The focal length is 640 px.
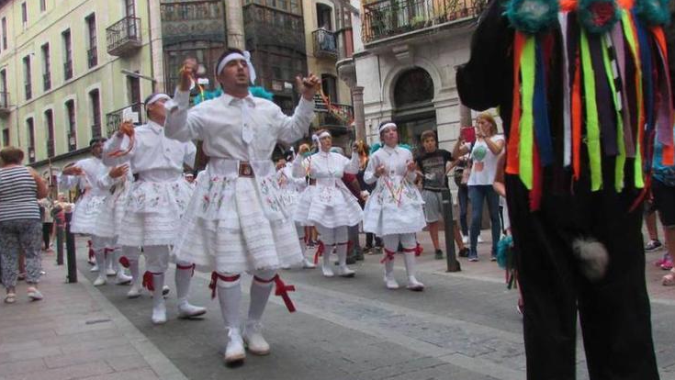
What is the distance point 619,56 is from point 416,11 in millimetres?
16324

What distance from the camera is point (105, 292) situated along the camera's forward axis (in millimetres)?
7963

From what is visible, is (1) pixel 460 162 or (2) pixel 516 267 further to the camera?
(1) pixel 460 162

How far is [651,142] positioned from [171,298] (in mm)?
5940

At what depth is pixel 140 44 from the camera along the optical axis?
2938 centimetres

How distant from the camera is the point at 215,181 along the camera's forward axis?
437 centimetres

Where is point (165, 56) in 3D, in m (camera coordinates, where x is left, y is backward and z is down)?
(7.66, -28.65, -5.96)

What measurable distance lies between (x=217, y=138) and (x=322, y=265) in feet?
15.6

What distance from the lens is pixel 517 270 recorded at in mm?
2152

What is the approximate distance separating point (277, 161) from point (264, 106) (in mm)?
8157

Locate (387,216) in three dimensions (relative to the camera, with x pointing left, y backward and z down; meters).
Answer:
(-0.55, -7.01, 0.29)

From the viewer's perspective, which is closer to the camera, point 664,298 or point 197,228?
point 197,228

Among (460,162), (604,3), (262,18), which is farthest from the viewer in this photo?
(262,18)

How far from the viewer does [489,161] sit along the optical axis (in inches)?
330

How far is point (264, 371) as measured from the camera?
12.8ft

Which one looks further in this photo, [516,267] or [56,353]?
[56,353]

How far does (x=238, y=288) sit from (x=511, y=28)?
2851 millimetres

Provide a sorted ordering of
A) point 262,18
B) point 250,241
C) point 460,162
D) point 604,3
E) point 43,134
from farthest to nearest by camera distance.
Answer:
point 43,134
point 262,18
point 460,162
point 250,241
point 604,3

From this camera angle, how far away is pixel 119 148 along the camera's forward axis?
6161mm

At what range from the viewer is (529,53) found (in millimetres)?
2030

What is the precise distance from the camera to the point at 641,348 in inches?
78.6

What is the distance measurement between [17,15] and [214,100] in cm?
4095

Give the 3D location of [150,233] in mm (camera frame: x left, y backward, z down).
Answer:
(1690, -5802, 394)
